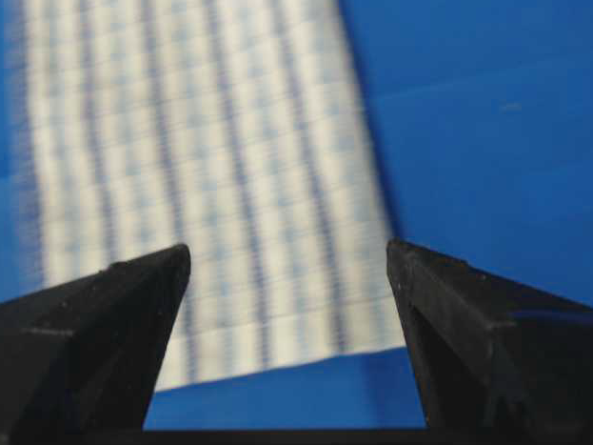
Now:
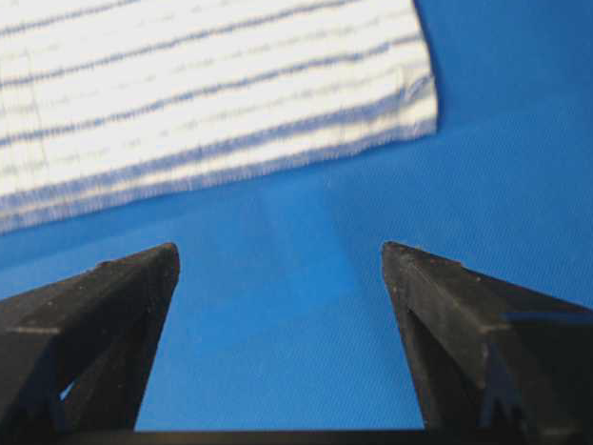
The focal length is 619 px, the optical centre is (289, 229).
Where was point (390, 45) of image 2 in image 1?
out of view
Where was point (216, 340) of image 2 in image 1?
[548, 211]
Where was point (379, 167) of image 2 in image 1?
out of view
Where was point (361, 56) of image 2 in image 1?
out of view
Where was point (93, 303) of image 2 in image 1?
on the gripper
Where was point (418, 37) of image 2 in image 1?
out of view
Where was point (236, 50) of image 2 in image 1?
out of view
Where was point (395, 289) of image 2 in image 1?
on the gripper
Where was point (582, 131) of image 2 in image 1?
out of view
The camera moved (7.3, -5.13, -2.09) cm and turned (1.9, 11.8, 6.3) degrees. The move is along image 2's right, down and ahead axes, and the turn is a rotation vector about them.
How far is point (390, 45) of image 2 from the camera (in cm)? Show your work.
Same point in image 1: out of view, so can't triangulate
Depth by eye ≈ 28.4 cm
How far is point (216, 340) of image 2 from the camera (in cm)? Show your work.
Same point in image 1: (548, 211)
Lens distortion: small
Corrected for the turn = (548, 211) rotated by (-1.9, -11.8, -6.3) degrees = (406, 212)
Parallax in x = 406 − 216 = 190 px
Pixels from centre = 406 − 289 = 117 px
Depth = (focal length × move right − pixels from centre × move ahead) ÷ parallax = (619 × 7.3 − 117 × (-2.09)) ÷ 190 = (4518.7 − (-244.53)) ÷ 190 = 4763.23 ÷ 190 = 25.1 cm
